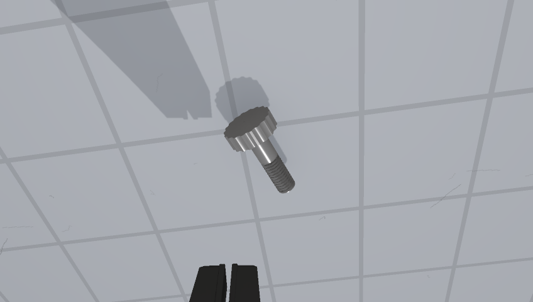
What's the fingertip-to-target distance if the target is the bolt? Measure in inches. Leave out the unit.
1.8
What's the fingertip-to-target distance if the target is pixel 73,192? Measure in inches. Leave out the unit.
3.6
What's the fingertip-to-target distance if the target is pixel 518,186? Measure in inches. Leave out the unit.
5.4
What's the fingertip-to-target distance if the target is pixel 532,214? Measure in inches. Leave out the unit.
6.0
